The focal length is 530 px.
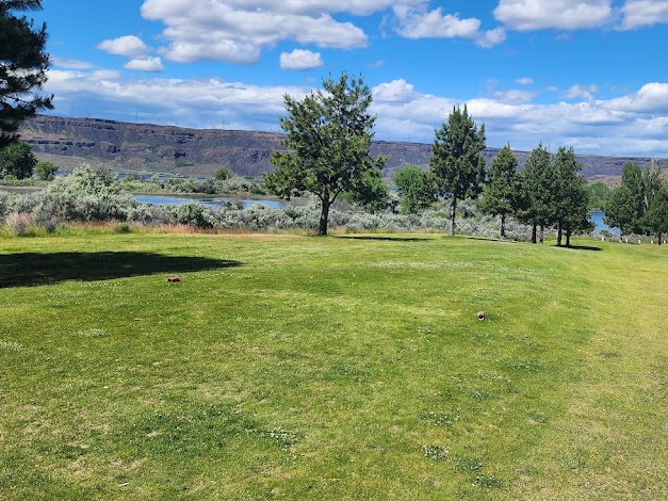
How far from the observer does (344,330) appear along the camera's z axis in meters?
11.6

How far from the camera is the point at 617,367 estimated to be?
10.1 meters

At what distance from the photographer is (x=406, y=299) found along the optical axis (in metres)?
15.2

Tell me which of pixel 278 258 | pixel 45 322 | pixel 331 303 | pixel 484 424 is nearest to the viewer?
pixel 484 424

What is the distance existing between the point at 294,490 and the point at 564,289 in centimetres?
1575

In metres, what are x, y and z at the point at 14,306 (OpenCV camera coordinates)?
(-6.75, 1.15, 12.52)

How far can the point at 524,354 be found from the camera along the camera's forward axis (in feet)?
35.1

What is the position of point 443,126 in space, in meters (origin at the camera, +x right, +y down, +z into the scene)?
(11.60, -13.03, 53.35)

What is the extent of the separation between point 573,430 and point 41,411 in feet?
23.2

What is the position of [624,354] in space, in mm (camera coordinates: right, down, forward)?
(6461, 2309, 11024)

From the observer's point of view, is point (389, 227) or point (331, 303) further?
point (389, 227)

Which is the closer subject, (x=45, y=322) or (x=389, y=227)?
(x=45, y=322)

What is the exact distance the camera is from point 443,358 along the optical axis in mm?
10049

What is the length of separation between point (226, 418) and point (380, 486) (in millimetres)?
2479

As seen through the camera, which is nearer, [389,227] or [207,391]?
[207,391]

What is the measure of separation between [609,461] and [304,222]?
42.6 metres

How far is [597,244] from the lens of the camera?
202 ft

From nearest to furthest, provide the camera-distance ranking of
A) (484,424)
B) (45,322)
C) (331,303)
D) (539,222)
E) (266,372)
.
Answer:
(484,424) → (266,372) → (45,322) → (331,303) → (539,222)

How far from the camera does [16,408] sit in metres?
7.45

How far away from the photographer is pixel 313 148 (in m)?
36.9

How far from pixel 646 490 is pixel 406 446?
2796mm

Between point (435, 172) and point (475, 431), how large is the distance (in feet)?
159

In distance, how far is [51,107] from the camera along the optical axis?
17301mm
